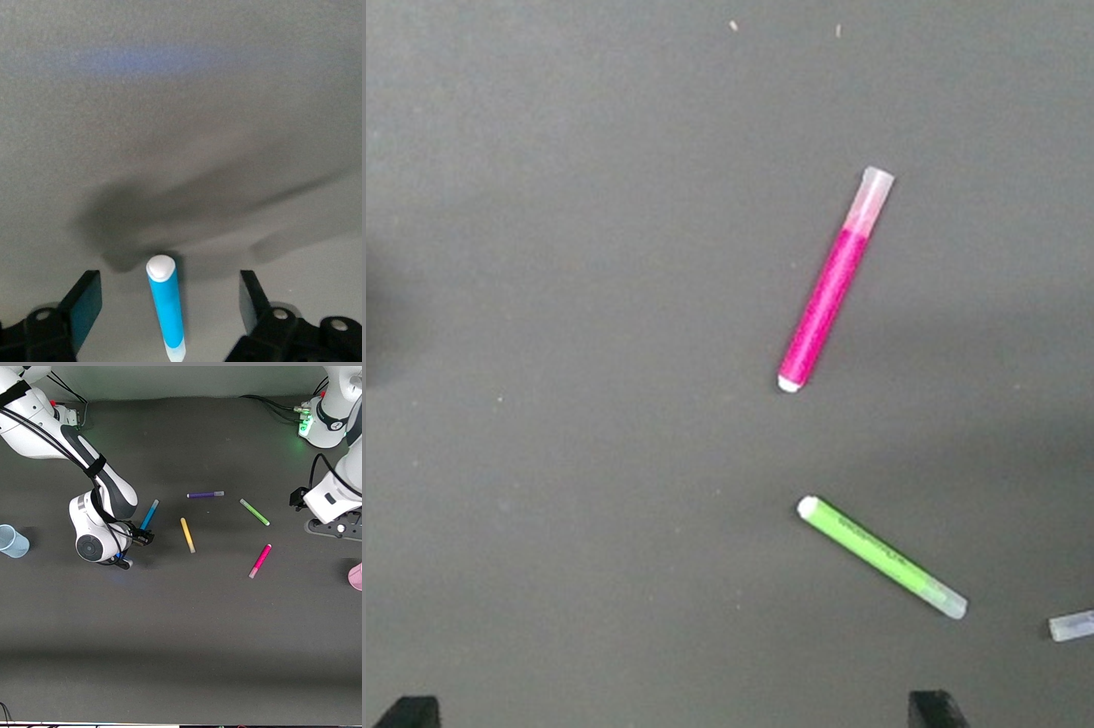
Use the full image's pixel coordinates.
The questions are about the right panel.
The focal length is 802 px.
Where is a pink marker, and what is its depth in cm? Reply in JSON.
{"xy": [835, 281], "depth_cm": 45.1}
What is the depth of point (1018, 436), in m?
0.49
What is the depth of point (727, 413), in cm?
48.8
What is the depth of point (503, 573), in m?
0.53
